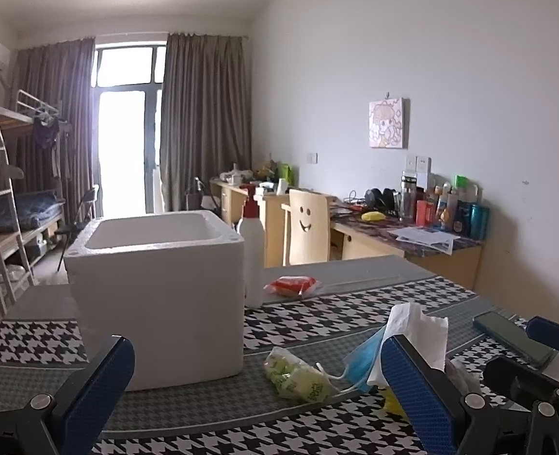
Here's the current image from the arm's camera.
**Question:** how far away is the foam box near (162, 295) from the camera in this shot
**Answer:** ~0.25 m

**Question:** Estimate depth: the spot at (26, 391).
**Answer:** ~0.21 m

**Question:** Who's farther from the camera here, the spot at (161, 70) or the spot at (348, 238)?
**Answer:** the spot at (161, 70)

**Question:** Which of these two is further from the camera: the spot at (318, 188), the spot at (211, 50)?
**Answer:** the spot at (211, 50)

